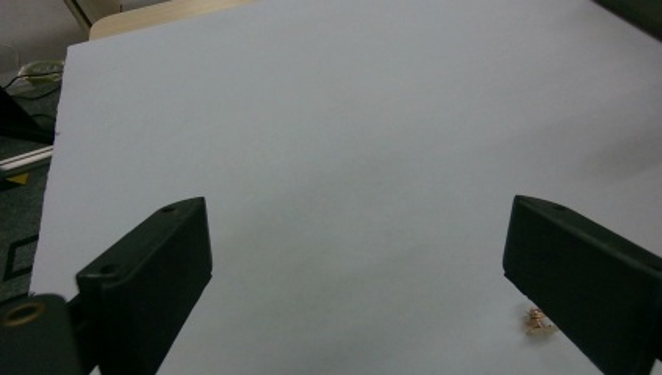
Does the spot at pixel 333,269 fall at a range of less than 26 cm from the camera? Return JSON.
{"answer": true}
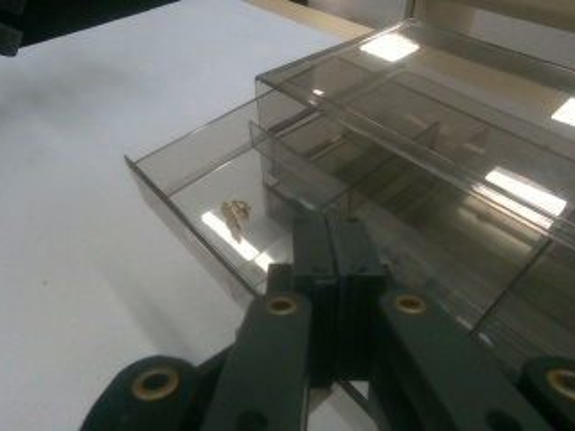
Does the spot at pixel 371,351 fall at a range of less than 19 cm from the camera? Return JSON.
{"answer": true}
